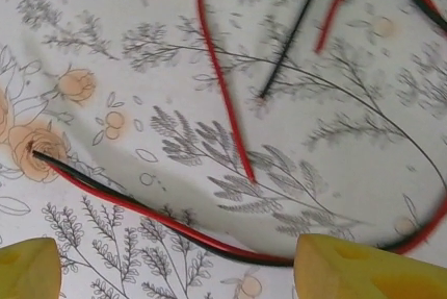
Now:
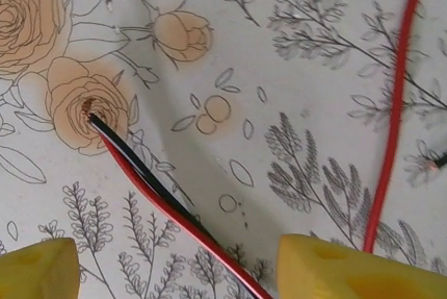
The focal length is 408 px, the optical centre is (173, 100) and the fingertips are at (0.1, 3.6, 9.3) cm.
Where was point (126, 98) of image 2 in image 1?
[59, 136]
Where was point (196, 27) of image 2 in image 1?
[83, 76]
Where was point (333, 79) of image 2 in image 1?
[176, 72]
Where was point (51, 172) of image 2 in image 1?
[31, 202]
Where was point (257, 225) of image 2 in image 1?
[171, 186]
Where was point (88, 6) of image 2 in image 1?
[18, 90]
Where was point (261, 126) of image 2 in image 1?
[145, 120]
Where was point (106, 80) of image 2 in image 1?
[43, 130]
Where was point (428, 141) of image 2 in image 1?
[256, 85]
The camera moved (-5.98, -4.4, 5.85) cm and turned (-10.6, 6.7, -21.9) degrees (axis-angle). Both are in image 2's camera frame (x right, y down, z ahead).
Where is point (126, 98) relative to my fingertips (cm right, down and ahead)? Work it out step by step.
Match in image 1: (59, 136)
Lens distortion: small
With the camera's turn undone = (59, 136) rotated by (10.6, -6.7, 21.9) degrees = (14, 5)
Shift in x = 14 − 126 = -112 px
Pixels from centre = 14 − 173 = -159 px
Depth = (focal length × move right − pixels from centre × move ahead) ÷ shift = (408 × (-5.98) − (-159) × 5.85) ÷ (-112) = (-2439.84 − (-930.15)) ÷ (-112) = -1509.69 ÷ (-112) = 13.5 cm
Right of the camera = (x − centre x) × depth ÷ focal length = (126 − 173) × 13.5 ÷ 408 = -1.6 cm
Down from the camera = (y − centre y) × depth ÷ focal length = (98 − 100) × 13.5 ÷ 408 = -0.1 cm
From the fingertips = (right, down, depth) − fingertips = (-1.6, -0.1, 13.5) − (0.1, 3.6, 9.3) = (-1.7, -3.7, 4.2) cm
Would closing now pinch that exact spot? no
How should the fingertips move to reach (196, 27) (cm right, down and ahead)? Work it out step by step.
Match in image 1: (83, 76)
Lens distortion: small
With the camera's turn undone = (83, 76) rotated by (10.6, -6.7, 21.9) degrees = (60, -46)
Shift in x = 60 − 196 = -136 px
Pixels from centre = 60 − 173 = -113 px
Depth = (focal length × move right − pixels from centre × move ahead) ÷ shift = (408 × (-5.98) − (-113) × 5.85) ÷ (-136) = (-2439.84 − (-661.05)) ÷ (-136) = -1778.79 ÷ (-136) = 13.1 cm
Right of the camera = (x − centre x) × depth ÷ focal length = (196 − 173) × 13.1 ÷ 408 = 0.7 cm
Down from the camera = (y − centre y) × depth ÷ focal length = (27 − 100) × 13.1 ÷ 408 = -2.3 cm
From the fingertips = (right, down, depth) − fingertips = (0.7, -2.3, 13.1) − (0.1, 3.6, 9.3) = (0.6, -5.9, 3.8) cm
Would closing now pinch that exact spot? no
